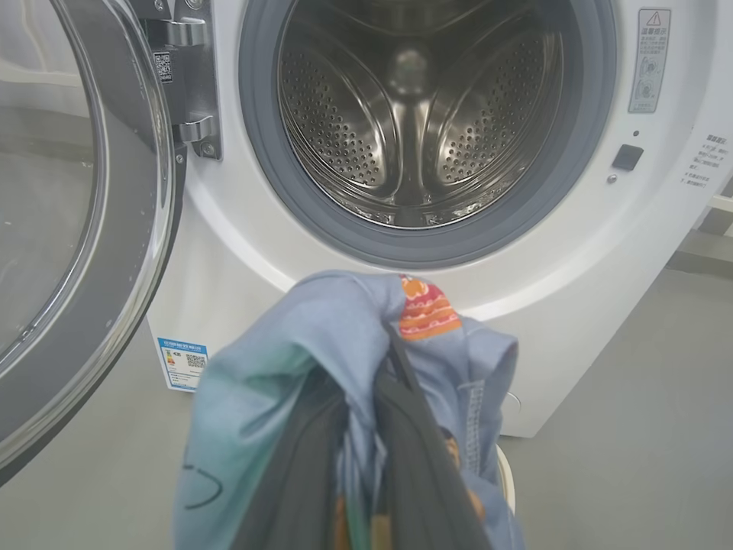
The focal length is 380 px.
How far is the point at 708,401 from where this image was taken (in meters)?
0.730

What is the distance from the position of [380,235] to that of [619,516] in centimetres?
52.2

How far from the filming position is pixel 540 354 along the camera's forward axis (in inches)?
18.39

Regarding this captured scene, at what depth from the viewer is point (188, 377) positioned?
0.519 metres

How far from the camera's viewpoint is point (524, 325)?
0.440 m

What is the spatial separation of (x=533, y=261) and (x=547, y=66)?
191mm

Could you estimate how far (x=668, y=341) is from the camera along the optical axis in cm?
86.8

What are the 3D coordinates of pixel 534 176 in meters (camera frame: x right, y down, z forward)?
(0.166, -0.096, 0.368)

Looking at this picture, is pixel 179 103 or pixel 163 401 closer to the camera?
pixel 179 103

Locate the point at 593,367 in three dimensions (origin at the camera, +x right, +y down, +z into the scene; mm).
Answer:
(460, 188, 758)

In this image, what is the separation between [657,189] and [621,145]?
54 millimetres

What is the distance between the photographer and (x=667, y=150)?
32.4 centimetres

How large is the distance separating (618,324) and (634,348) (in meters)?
0.511

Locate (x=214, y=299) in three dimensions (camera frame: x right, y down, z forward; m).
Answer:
(-0.174, 0.029, 0.433)

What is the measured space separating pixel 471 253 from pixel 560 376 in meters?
0.226

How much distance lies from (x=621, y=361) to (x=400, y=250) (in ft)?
2.159

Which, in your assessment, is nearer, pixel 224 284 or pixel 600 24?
pixel 600 24

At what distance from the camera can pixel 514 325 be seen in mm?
439

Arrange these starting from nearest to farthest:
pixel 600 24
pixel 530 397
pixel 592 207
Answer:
pixel 600 24 → pixel 592 207 → pixel 530 397

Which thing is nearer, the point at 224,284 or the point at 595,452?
the point at 224,284

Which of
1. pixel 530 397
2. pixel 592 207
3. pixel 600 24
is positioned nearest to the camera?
pixel 600 24

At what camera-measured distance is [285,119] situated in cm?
34.5

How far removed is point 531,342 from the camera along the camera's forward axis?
456mm
